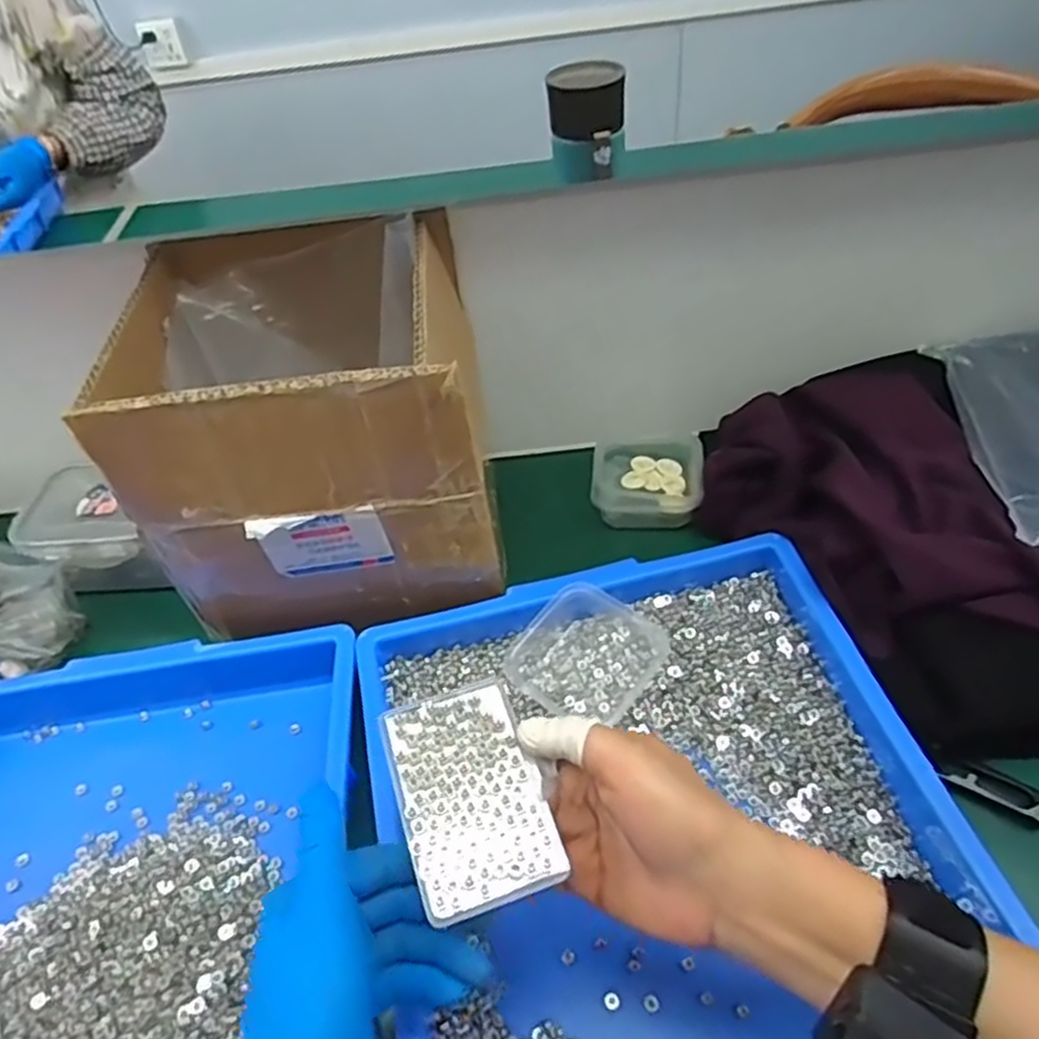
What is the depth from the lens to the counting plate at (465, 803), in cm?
33.4
